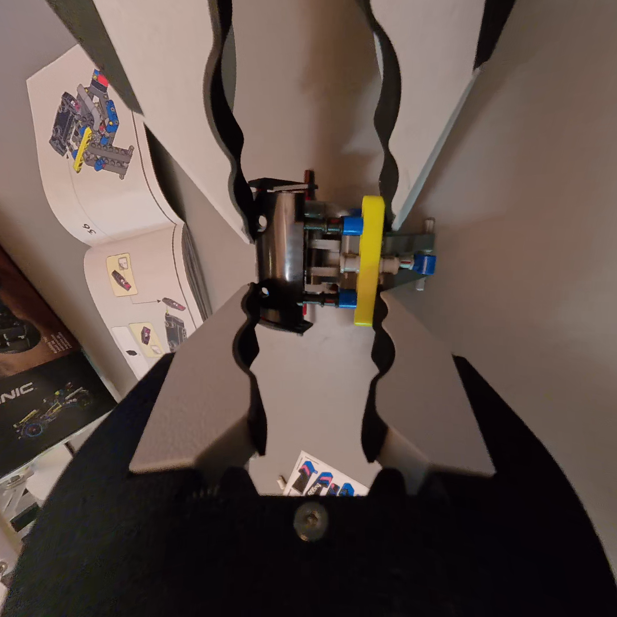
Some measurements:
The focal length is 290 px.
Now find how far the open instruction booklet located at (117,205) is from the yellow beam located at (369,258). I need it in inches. 7.8
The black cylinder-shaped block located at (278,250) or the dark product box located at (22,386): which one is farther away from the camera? dark product box
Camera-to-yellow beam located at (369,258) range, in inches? 4.9
